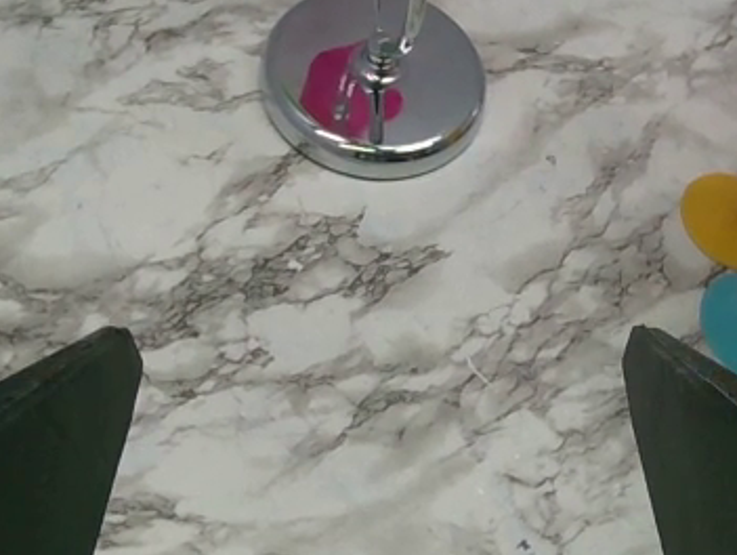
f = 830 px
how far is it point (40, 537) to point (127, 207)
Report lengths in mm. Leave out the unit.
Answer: 382
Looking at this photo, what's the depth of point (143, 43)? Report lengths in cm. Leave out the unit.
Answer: 53.1
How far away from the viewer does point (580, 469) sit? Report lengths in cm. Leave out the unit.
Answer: 44.5
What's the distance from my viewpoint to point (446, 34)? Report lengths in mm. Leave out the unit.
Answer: 545
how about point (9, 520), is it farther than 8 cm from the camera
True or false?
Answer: true
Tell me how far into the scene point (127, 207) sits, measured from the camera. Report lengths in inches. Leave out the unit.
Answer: 18.8
